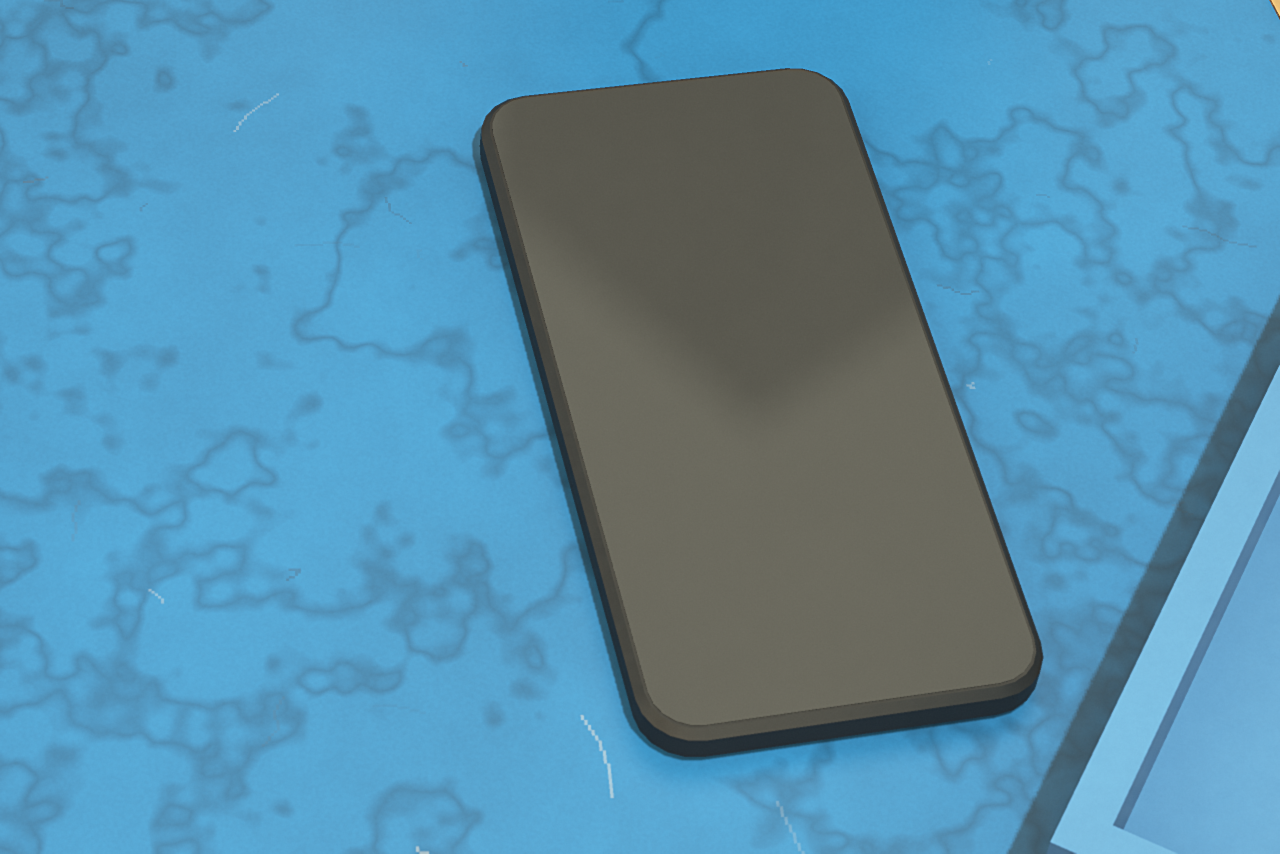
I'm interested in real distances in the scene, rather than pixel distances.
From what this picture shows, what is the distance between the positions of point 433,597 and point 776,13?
16.0 cm

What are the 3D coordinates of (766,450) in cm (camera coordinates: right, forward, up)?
(2.2, 67.8, -0.4)

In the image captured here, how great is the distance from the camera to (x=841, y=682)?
2.126 ft

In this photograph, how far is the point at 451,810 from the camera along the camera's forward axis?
25.00 inches

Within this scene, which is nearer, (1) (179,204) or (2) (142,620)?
(2) (142,620)

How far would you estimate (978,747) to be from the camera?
25.69 inches

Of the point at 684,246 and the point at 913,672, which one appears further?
the point at 684,246

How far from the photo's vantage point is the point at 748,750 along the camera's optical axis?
0.65m

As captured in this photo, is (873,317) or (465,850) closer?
(465,850)

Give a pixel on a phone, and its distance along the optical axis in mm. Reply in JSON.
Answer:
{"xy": [753, 415], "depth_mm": 683}

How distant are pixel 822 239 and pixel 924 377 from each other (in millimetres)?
36

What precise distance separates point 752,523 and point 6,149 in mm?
162

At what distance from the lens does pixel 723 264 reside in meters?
0.70

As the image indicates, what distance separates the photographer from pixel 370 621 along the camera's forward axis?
2.156 feet

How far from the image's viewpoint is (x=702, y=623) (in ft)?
2.14

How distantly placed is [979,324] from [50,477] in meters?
0.17

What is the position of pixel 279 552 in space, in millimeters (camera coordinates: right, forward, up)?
(-63, 665, -22)

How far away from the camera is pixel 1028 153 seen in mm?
740
